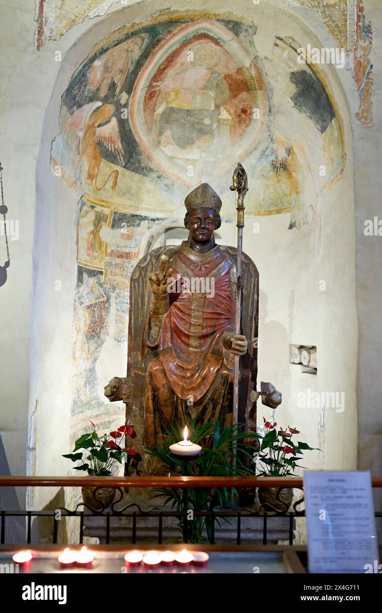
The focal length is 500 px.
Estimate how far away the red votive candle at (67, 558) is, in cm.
225.0
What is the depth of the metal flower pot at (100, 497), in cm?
439.8
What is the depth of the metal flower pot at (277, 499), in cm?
441.8
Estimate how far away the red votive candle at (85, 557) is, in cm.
226.2
